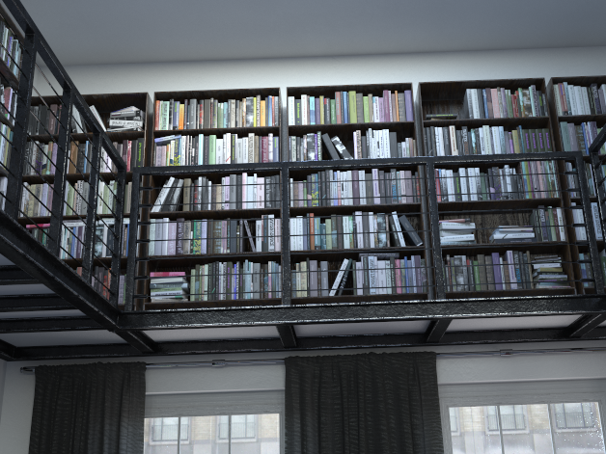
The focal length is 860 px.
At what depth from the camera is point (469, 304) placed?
182 inches

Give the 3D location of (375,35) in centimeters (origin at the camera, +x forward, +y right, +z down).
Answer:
(584, 51, -133)

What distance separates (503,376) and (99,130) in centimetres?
289

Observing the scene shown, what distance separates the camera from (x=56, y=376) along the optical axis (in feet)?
17.9

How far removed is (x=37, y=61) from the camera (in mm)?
6106

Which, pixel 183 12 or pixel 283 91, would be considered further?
pixel 283 91

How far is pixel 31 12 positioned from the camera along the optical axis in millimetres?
5469

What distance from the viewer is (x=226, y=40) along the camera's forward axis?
588cm

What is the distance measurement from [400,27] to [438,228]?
67.0 inches

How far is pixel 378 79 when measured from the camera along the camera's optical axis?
6048 mm

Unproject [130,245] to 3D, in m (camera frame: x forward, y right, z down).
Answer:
(4.79, -0.95, 0.10)

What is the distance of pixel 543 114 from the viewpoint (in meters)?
5.63

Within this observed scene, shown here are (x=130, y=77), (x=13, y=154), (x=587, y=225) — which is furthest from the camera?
(x=130, y=77)

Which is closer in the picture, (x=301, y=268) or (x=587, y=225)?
(x=587, y=225)

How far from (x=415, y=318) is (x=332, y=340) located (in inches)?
39.2

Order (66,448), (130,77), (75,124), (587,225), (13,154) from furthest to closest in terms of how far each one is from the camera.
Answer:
1. (130,77)
2. (75,124)
3. (66,448)
4. (587,225)
5. (13,154)

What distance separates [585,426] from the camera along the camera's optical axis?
5448 millimetres

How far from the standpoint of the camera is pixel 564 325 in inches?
211

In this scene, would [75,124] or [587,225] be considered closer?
[587,225]

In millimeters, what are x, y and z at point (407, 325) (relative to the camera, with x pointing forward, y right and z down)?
(5202, 629, 585)

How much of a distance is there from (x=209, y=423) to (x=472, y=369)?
1.68 metres

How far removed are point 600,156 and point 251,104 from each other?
7.66ft

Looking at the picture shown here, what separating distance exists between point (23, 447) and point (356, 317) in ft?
7.56
